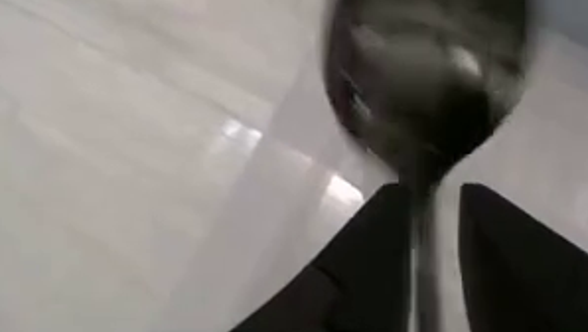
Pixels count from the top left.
Find the distance between pixel (28,0) and the camera. (in inches) -> Around 8.9 in
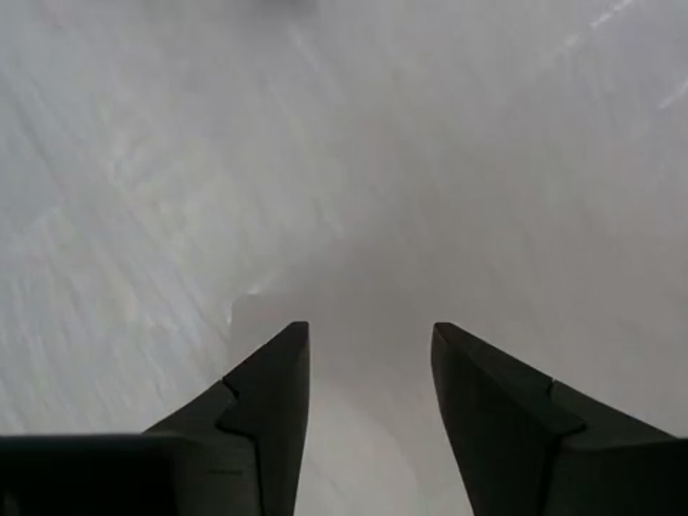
Find the distance between pixel (650,356) and the camera. (in inches) -> Around 7.4 in
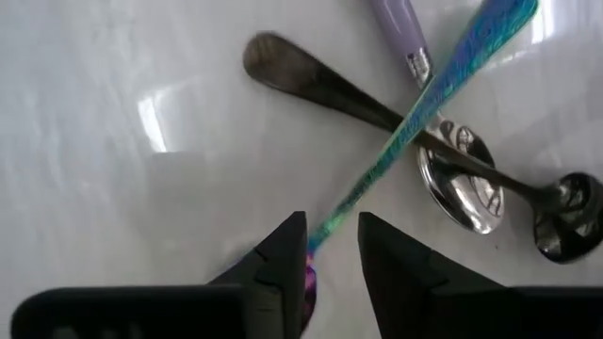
Find the distance between pixel (138,279) and the camera. (in inches) -> Around 5.8 in
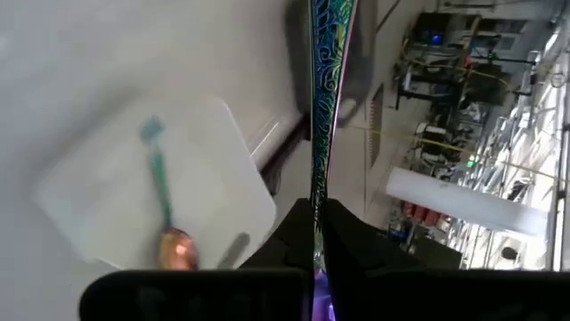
Find the distance between pixel (69,73) and the camera. (in inches) -> Around 7.7 in
